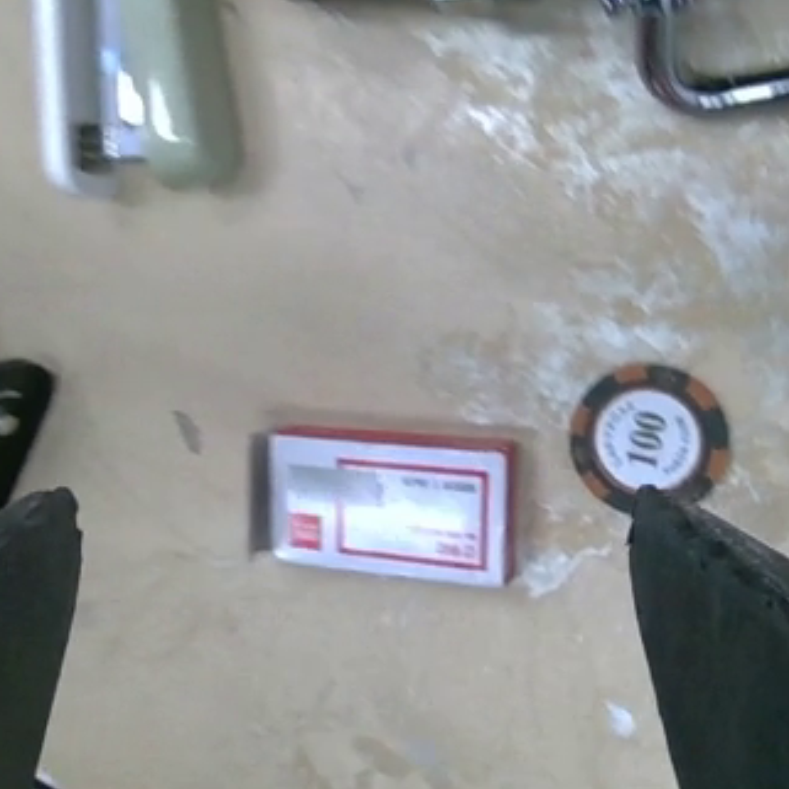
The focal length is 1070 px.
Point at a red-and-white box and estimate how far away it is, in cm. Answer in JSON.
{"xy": [384, 505], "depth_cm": 29.1}
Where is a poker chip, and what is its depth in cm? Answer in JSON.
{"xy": [652, 421], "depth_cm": 27.3}
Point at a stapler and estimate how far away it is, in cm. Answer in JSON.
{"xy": [131, 57], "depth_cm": 28.7}
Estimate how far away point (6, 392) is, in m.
0.330
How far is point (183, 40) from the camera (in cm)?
28.5
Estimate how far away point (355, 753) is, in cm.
32.2
